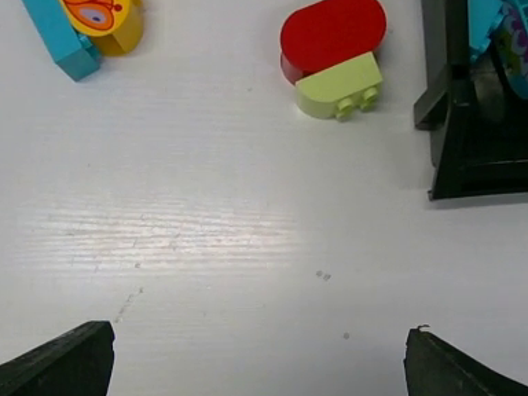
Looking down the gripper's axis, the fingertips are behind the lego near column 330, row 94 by twenty centimetres.
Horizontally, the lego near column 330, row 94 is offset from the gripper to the right.
